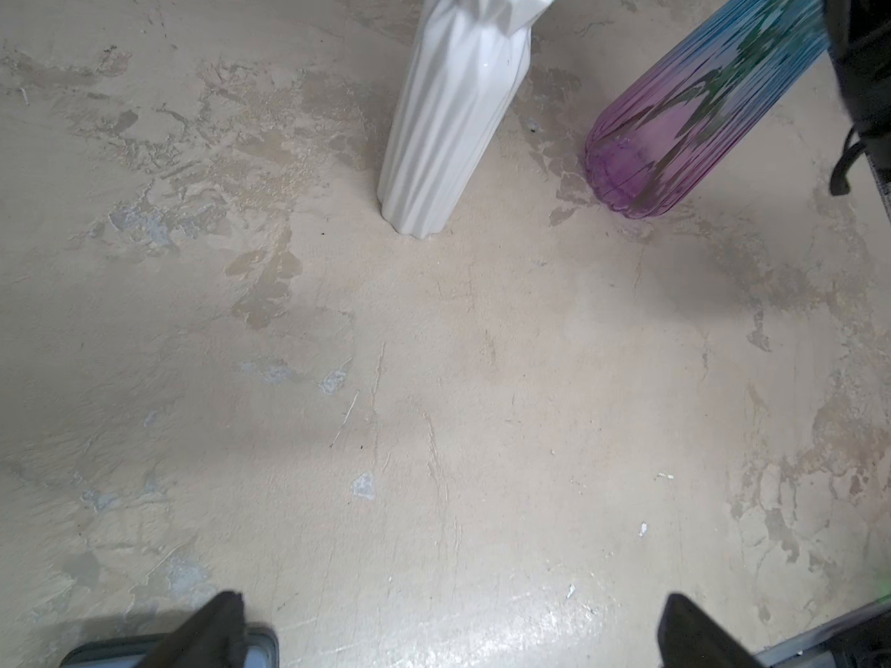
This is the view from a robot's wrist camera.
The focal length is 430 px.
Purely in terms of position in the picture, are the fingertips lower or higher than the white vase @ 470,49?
lower
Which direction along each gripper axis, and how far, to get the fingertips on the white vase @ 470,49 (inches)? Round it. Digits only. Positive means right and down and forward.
(+0, -5, +7)
